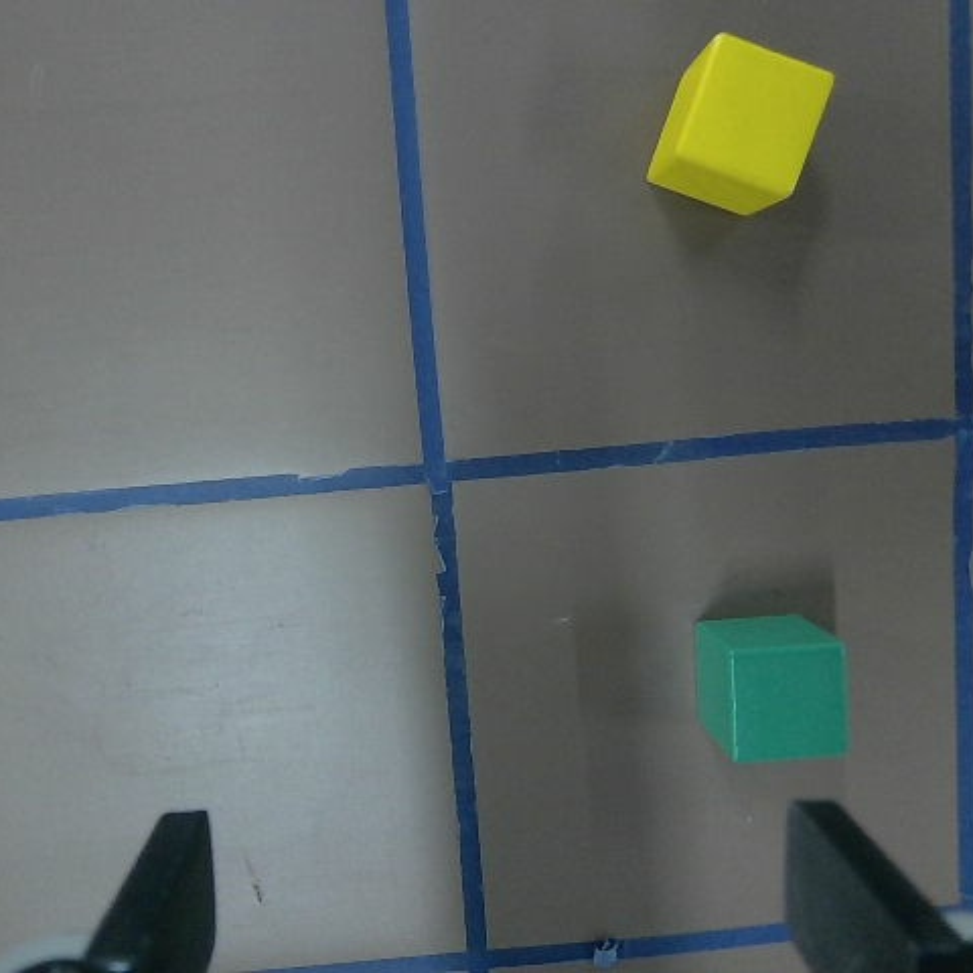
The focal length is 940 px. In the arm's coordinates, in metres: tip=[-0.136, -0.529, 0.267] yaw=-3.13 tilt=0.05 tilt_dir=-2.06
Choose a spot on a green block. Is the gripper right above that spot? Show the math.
Green block: at (771, 674)
Where the gripper would land: (437, 572)
Gap right in the picture ~ 0.136 m
Gap up in the picture ~ -0.039 m
Picture right, in the arm's axes = (cos(yaw), sin(yaw)) = (cos(-3.13), sin(-3.13)) = (-1.000, -0.012)
Picture up, in the arm's axes = (-sin(yaw), cos(yaw)) = (0.012, -1.000)
Move = gap right * picture right + gap up * picture up = 0.136 * (-1.000, -0.012) + (-0.039) * (0.012, -1.000) = (-0.136, 0.037) m
Target = tip + move = (-0.136, -0.529) + (-0.136, 0.037) = (-0.272, -0.492) m
Distance to move = sqrt((-0.136)**2 + 0.037**2) = 0.141 m
Lined up (within 0.02 m)? 0.141 >= 0.02, so no
